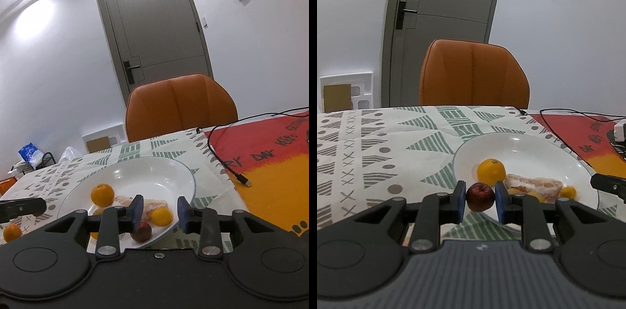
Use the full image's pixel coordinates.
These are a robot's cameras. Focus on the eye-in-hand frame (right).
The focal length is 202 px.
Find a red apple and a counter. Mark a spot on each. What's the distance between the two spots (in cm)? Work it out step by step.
Red apple: at (480, 196), depth ≈ 13.0 cm
Counter: at (348, 141), depth ≈ 29.5 cm
Difference in the image plane ≈ 23.4 cm
Depth difference = 29.5 - 13.0 = 16.5 cm
Distance = sqrt(difference in the image plane^2 + depth difference^2) = sqrt(23.4^2 + 16.5^2) = 28.6 cm
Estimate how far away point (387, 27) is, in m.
1.236
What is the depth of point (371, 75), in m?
1.347
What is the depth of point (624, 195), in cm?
14.5
